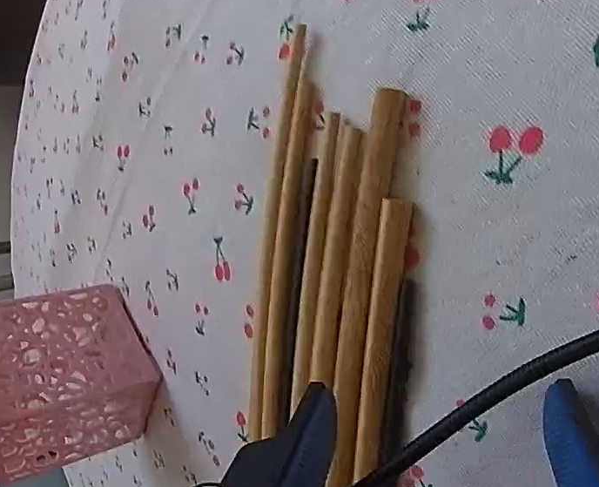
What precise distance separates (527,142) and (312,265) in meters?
0.077

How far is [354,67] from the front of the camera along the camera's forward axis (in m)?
0.152

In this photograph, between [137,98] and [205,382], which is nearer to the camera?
[205,382]

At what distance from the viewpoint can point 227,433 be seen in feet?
0.728

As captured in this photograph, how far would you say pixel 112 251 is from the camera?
0.300 m

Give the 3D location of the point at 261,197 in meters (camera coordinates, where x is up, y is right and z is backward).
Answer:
(0.016, -0.014, -0.188)

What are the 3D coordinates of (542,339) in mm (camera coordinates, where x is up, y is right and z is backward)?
(-22, 55, -112)

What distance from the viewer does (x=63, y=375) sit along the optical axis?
24.3 cm

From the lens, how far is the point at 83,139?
31.0 cm

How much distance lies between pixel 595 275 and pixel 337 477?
4.05 inches

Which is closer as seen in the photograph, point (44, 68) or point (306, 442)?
point (306, 442)

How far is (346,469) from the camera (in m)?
0.158

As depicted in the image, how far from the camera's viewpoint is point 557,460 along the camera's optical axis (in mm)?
91

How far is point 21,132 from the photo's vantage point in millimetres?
469

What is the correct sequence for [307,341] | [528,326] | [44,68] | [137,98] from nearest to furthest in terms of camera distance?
[528,326], [307,341], [137,98], [44,68]

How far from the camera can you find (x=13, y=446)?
22.2 cm

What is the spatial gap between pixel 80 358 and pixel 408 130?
204 millimetres

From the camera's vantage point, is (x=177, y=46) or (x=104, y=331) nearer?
(x=177, y=46)

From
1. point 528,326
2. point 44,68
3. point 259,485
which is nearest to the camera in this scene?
point 259,485

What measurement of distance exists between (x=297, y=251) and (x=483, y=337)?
2.74 inches

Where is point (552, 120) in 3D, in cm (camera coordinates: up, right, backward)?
(2.8, 5.5, -10.7)

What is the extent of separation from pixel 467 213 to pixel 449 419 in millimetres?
52

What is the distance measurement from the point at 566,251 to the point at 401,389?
0.206ft
